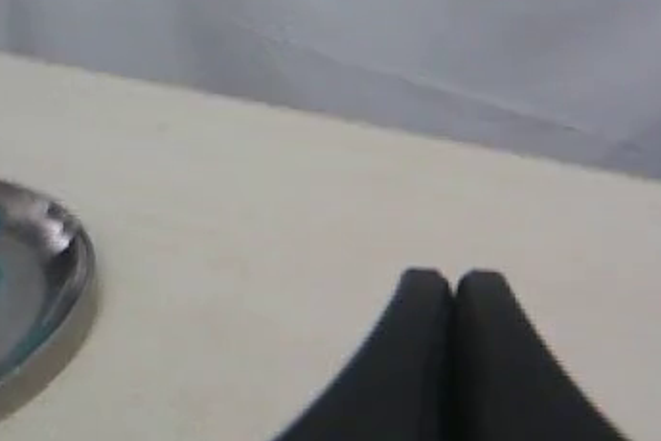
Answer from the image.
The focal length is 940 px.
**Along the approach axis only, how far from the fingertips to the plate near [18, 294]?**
33.4 centimetres along the approach axis.

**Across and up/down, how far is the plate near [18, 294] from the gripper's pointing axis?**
Go 21.4 centimetres to the left and 19.5 centimetres down.

